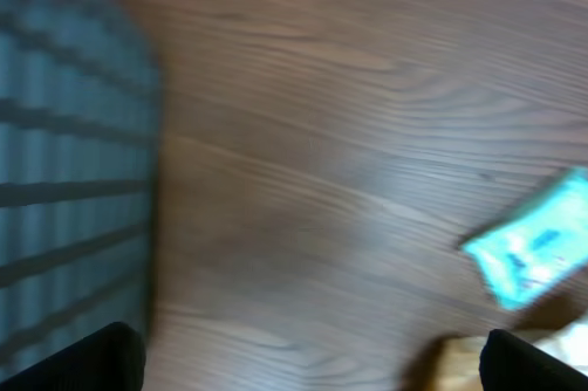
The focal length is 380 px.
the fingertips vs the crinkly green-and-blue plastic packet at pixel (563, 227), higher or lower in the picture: lower
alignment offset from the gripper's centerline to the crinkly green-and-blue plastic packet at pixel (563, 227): right: 8.7 inches and down: 3.3 inches
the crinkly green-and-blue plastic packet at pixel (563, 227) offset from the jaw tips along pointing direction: 8.5 inches
